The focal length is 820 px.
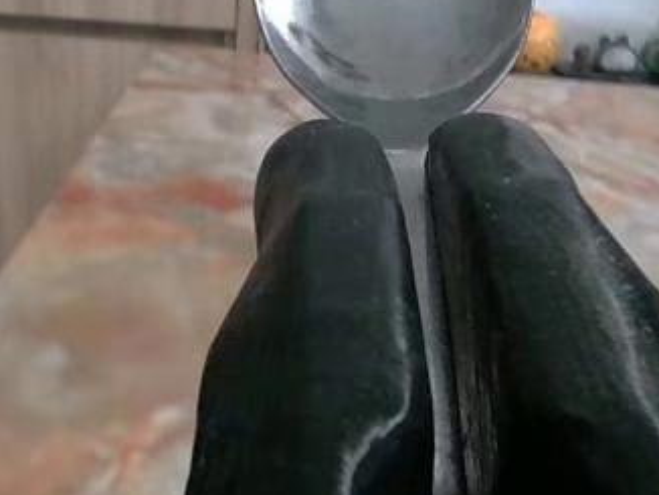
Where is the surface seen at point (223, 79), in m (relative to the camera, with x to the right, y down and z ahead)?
(-0.096, -0.152, 0.724)

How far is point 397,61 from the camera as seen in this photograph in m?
0.12

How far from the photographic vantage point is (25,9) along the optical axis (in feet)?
2.89

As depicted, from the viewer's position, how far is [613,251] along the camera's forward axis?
0.238ft

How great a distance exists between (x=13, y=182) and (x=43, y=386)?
0.72m

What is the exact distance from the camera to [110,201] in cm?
48.5

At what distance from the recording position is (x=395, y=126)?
0.387 ft

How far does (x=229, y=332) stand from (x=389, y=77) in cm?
6.1

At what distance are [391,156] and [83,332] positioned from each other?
281 millimetres

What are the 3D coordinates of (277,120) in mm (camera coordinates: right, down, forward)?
(-42, -103, 646)

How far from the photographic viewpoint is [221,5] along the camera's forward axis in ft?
2.90

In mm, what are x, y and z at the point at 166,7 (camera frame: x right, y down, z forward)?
(-182, -270, 884)

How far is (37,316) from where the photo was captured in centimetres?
37.3

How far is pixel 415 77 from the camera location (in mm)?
118

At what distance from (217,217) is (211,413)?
421 mm

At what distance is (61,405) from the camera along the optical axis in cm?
32.2
